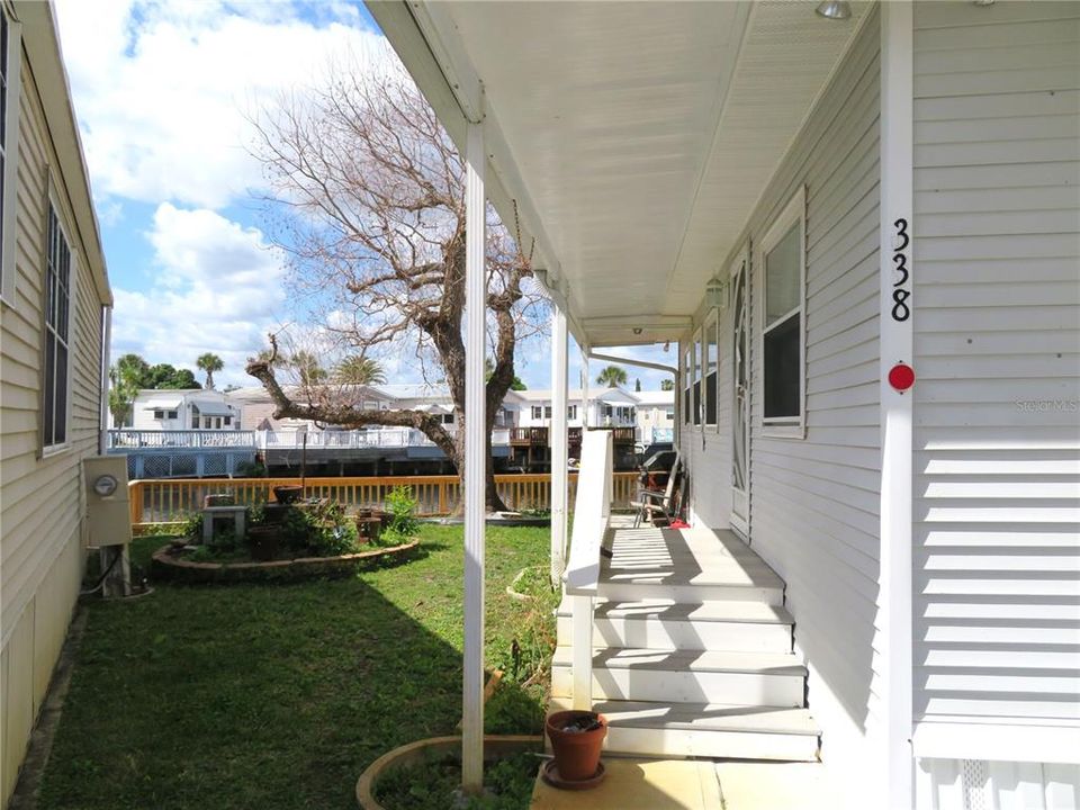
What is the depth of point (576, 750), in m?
3.15
